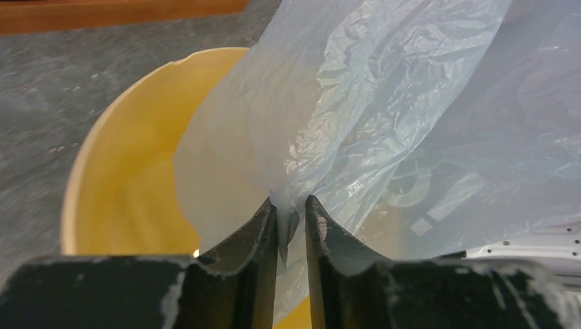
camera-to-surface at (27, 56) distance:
33.5 cm
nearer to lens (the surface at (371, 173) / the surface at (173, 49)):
the surface at (371, 173)
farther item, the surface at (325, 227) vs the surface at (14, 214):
the surface at (14, 214)
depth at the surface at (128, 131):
18.0 cm
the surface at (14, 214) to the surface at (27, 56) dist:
17.9 cm
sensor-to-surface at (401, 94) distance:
16.4 cm
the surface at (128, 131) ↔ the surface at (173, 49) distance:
30.8 cm
